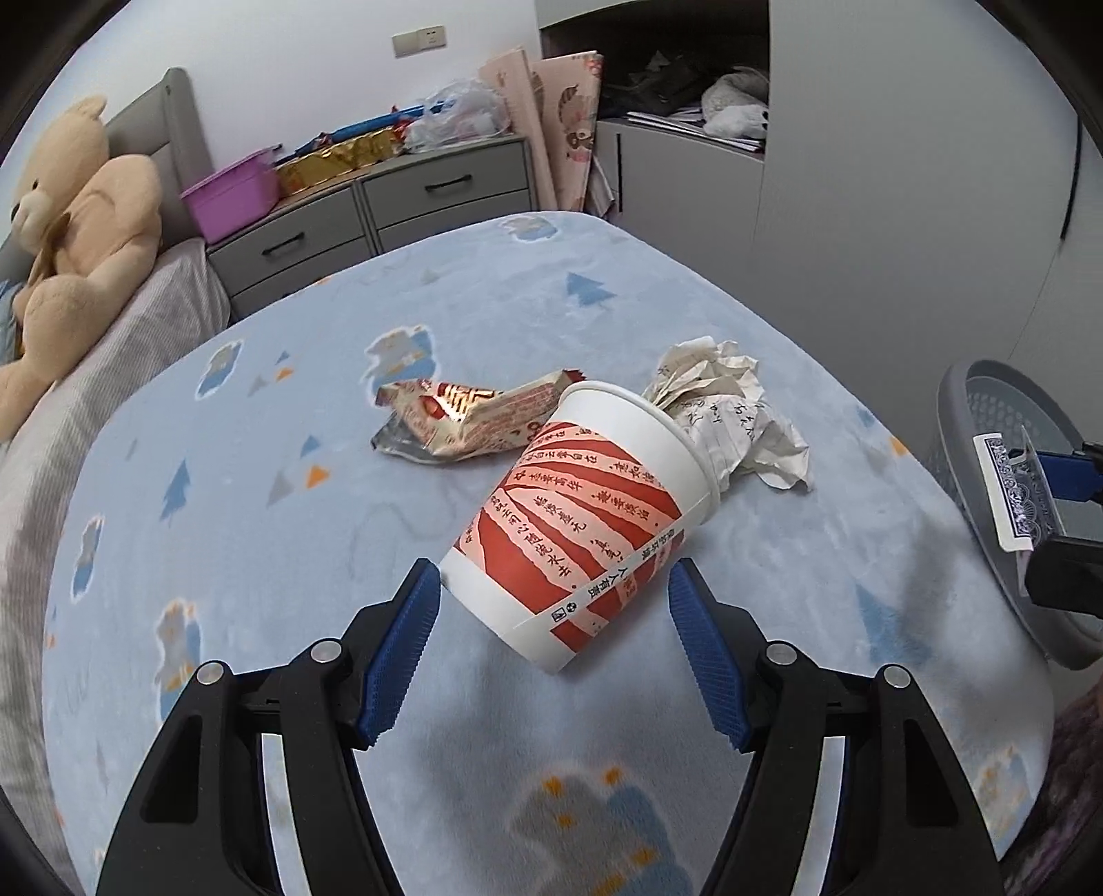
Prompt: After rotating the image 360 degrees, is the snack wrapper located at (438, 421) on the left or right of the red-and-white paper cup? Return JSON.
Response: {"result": "left"}

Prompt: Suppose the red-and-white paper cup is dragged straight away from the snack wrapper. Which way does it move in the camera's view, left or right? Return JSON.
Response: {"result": "right"}

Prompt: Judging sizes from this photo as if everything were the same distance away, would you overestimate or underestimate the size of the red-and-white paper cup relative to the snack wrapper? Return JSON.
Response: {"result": "overestimate"}

